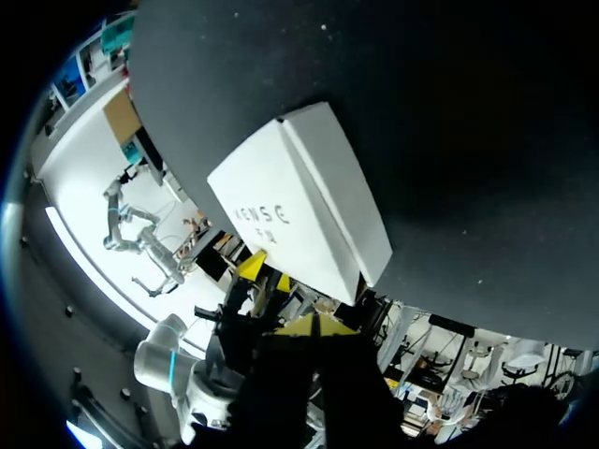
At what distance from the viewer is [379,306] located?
137.9 cm

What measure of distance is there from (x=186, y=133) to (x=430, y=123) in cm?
36.0

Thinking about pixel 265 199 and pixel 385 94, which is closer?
pixel 385 94

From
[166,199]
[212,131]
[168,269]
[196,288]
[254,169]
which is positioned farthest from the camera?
[196,288]

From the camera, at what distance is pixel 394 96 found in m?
0.075

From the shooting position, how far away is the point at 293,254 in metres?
0.173

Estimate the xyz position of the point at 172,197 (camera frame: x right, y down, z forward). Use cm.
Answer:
(-216.4, -65.3, 240.7)

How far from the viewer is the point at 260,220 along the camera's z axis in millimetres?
178

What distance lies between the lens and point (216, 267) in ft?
6.365

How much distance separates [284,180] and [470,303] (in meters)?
0.206

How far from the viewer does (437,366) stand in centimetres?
220.3

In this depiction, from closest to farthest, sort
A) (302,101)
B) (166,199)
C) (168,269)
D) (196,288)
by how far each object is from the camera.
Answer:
(302,101), (168,269), (166,199), (196,288)

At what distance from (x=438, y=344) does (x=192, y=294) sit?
393.7 cm

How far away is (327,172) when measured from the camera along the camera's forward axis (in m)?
0.108

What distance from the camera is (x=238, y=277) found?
0.204 m

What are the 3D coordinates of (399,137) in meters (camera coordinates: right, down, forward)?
(0.049, -0.058, 0.093)

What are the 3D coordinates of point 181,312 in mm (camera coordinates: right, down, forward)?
(-2254, 1243, 2627)

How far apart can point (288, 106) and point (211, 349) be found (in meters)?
0.270

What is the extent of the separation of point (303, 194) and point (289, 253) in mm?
80

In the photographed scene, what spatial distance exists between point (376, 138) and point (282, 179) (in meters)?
0.064

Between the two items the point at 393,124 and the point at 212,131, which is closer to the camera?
the point at 393,124

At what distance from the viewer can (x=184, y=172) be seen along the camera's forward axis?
440mm

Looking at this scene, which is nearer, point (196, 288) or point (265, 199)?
point (265, 199)
